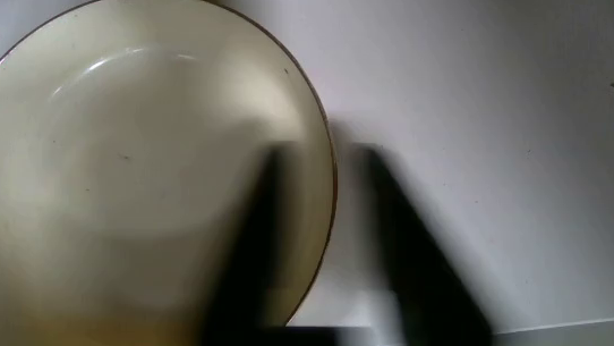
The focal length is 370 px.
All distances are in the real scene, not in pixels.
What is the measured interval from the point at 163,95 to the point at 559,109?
18.5 cm

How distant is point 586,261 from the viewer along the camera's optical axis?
170 millimetres

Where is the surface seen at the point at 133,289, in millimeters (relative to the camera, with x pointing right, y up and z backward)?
(-74, -50, -158)

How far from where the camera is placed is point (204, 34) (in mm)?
152

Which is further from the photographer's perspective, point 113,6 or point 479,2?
point 479,2

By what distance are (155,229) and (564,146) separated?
192 millimetres

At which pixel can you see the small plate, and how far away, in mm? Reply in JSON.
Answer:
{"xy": [129, 175], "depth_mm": 161}

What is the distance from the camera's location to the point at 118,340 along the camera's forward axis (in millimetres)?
147

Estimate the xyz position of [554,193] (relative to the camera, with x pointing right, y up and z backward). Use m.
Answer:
(0.114, -0.009, -0.175)

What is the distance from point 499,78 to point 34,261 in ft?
0.737

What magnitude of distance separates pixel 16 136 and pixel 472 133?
20.4 cm

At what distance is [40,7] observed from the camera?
21.4 centimetres

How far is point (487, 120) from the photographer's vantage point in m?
0.183

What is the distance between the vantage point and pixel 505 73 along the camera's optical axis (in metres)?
0.187

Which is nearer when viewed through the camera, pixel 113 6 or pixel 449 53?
pixel 113 6

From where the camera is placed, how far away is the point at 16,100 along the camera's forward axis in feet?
0.490

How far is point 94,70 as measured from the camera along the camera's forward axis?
0.516 feet
